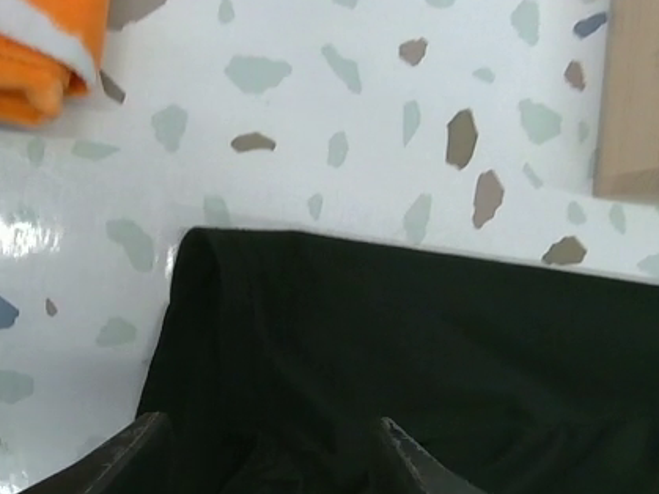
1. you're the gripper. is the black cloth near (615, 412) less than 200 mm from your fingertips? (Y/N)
Y
